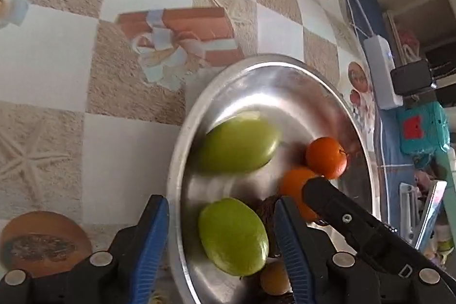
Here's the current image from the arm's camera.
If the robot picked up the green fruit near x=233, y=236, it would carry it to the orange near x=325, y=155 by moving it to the right in the frame.
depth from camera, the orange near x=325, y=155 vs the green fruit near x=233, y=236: farther
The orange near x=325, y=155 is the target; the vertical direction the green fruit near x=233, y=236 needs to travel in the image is up.
